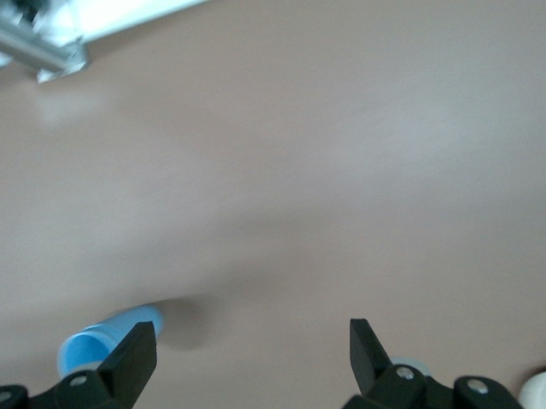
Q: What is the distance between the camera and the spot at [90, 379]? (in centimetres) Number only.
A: 10.4
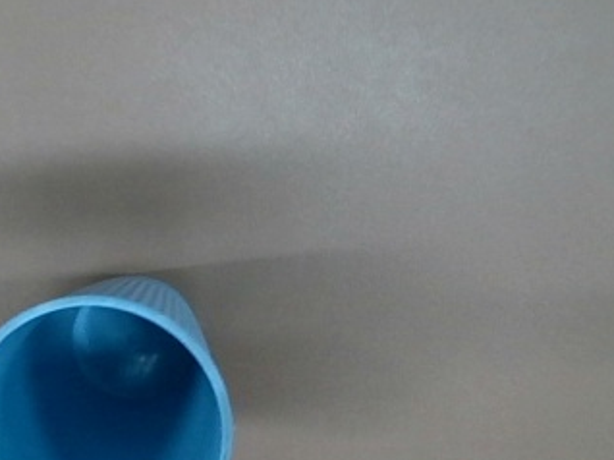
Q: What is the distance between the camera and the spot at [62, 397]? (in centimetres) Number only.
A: 28.9
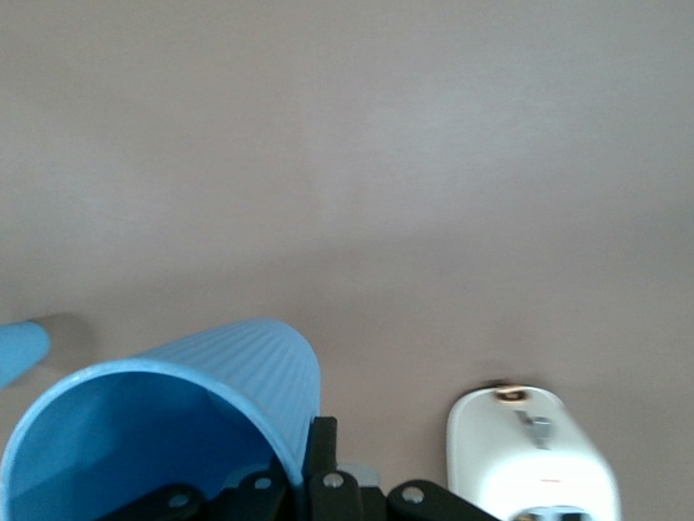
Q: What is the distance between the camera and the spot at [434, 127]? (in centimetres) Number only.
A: 55.1
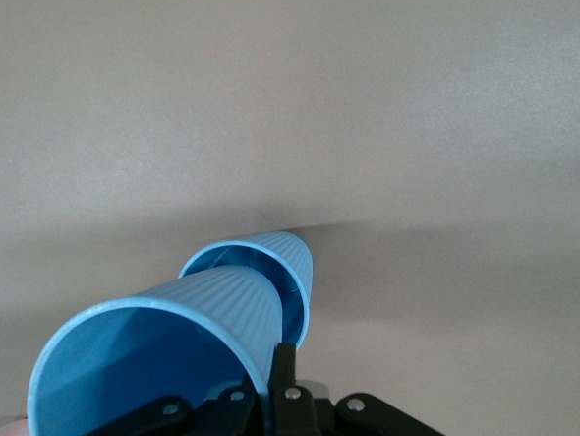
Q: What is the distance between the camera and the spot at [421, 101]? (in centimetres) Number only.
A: 28.1
